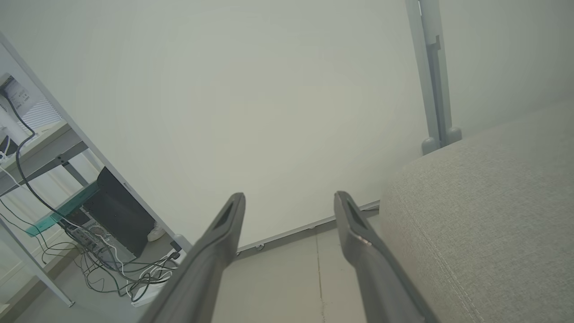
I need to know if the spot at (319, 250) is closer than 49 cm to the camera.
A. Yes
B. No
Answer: B
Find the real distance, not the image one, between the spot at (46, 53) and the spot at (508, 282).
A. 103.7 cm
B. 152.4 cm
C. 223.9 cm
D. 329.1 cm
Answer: A
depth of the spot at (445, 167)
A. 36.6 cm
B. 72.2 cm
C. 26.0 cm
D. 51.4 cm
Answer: A
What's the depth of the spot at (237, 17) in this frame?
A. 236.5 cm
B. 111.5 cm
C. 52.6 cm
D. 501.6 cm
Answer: C
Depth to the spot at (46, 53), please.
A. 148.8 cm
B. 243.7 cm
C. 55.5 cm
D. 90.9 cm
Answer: C
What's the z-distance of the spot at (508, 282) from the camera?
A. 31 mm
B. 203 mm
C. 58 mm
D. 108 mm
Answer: B
